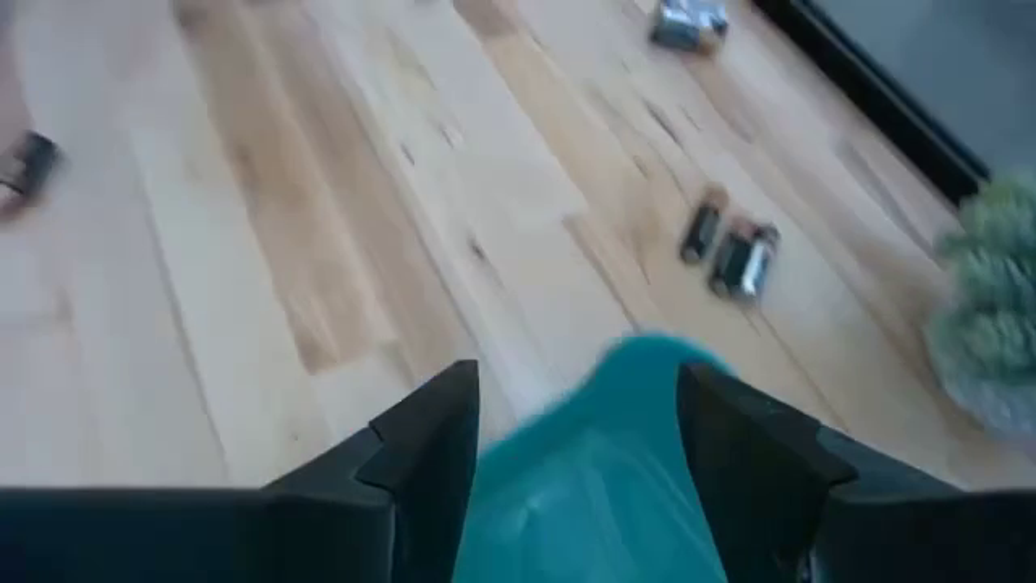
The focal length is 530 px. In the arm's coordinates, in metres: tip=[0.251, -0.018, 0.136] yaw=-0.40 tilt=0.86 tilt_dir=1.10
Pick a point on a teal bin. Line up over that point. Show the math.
Teal bin: pixel (585, 507)
Spot straight below the gripper: (525, 487)
Offset right in the image ≈ 0.026 m
Offset up in the image ≈ -0.007 m
Image right, in the arm's axes = (cos(yaw), sin(yaw)) = (cos(-0.40), sin(-0.40)) = (0.921, -0.389)
Image up, in the arm's axes = (-sin(yaw), cos(yaw)) = (0.389, 0.921)
Move = offset right * image right + offset up * image up = 0.026 * (0.921, -0.389) + (-0.007) * (0.389, 0.921) = (0.021, -0.017) m
Goal = tip + move = (0.251, -0.018) + (0.021, -0.017) = (0.272, -0.035) m
Distance to move = sqrt(0.021^2 + (-0.017)^2) = 0.027 m
Lined up to begin with (within 0.02 m)? 0.027 >= 0.02, so no
